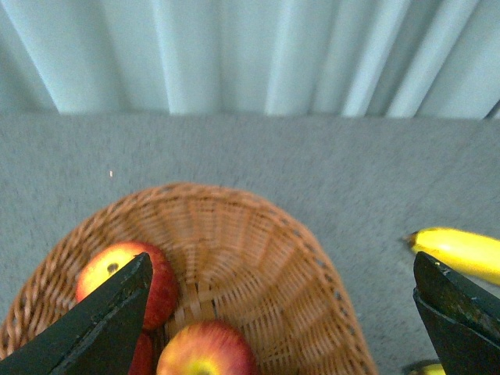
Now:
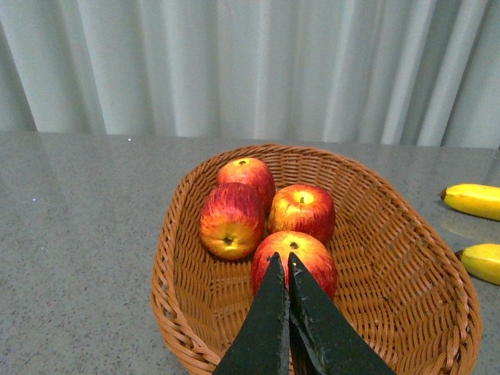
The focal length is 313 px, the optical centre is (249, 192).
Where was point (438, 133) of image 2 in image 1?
[417, 101]
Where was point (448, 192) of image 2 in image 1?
[419, 242]
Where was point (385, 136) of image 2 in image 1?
[348, 107]
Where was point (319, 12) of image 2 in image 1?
out of view
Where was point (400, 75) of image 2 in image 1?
[377, 25]
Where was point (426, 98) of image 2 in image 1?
[408, 53]
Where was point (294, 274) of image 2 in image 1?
on the gripper
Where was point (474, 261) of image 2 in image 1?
out of view
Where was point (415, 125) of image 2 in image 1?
[389, 88]
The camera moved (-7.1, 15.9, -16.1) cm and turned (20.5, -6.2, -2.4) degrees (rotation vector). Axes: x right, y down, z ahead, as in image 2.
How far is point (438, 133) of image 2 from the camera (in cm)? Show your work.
Same point in image 1: (417, 101)
Lens distortion: small
Without the rotation = (417, 101) rotated by (-20.5, 6.2, 2.4) degrees = (458, 221)
Disparity in y = 221 − 133 = 88 px
Pixels from centre = 221 − 192 = 29 px
Depth = (focal length × move down − pixels from centre × move ahead) / disparity = (313 × 15.9 − 29 × (-16.1)) / 88 = (4976.7 − (-466.9)) / 88 = 5443.6 / 88 = 61.9 cm
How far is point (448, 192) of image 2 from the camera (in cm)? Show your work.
Same point in image 1: (419, 242)
Lens distortion: small
Without the rotation = (419, 242) rotated by (-20.5, 6.2, 2.4) degrees = (491, 389)
Disparity in y = 389 − 192 = 197 px
Pixels from centre = 389 − 192 = 197 px
Depth = (focal length × move down − pixels from centre × move ahead) / disparity = (313 × 15.9 − 197 × (-16.1)) / 197 = (4976.7 − (-3171.7)) / 197 = 8148.4 / 197 = 41.4 cm
